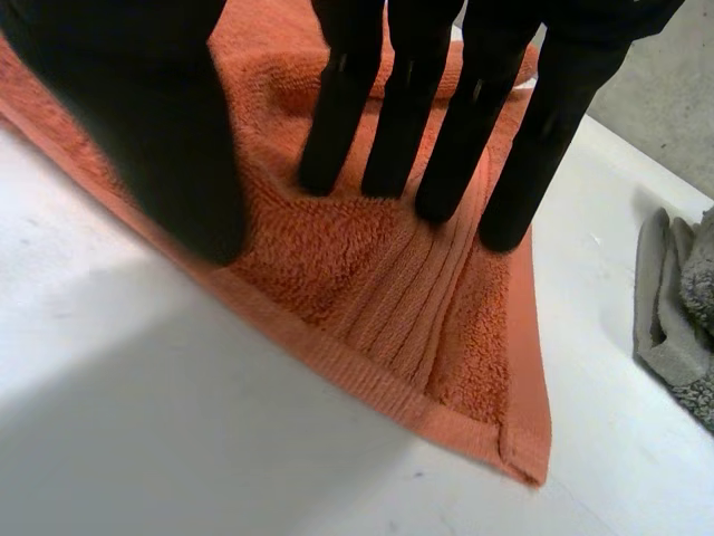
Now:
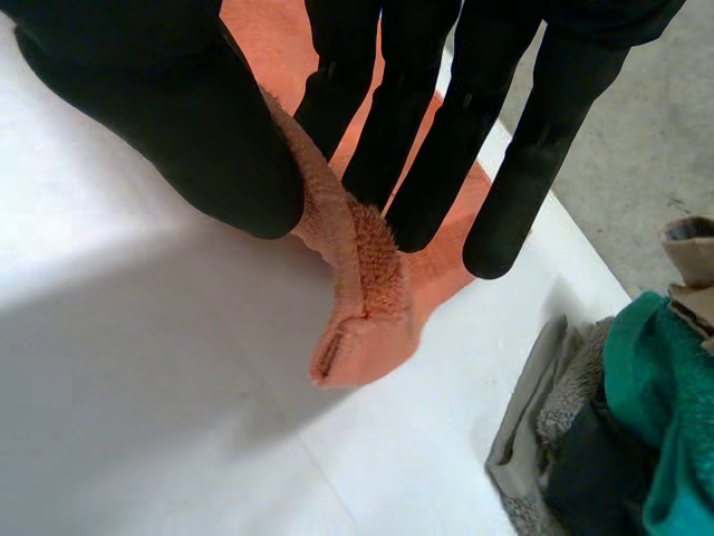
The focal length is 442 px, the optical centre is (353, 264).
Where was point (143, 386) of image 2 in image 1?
[180, 271]
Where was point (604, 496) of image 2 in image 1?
out of view
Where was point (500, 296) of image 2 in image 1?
[580, 199]
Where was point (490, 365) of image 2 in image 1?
[596, 259]
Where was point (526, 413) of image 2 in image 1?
[661, 298]
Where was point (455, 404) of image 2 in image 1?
[571, 295]
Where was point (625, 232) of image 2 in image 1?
[695, 137]
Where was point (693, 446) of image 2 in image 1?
out of view
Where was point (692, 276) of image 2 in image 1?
out of view
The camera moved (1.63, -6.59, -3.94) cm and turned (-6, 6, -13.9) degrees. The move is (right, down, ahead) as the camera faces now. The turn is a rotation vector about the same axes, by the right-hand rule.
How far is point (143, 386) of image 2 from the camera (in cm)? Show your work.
Same point in image 1: (180, 271)
Lens distortion: small
Without the rotation = (180, 271) rotated by (6, -6, 13.9) degrees = (132, 174)
Disparity in y = 174 - 386 = -212 px
Pixels from centre = 174 - 264 = -90 px
Depth = (focal length · move down - pixels from centre · move ahead) / disparity = (442 · (-6.59) - (-90) · (-3.94)) / (-212) = (-2912.78 - 354.6) / (-212) = -3267.38 / (-212) = 15.4 cm
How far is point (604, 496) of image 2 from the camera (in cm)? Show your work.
Same point in image 1: out of view, so can't triangulate
Depth ≈ 21.4 cm
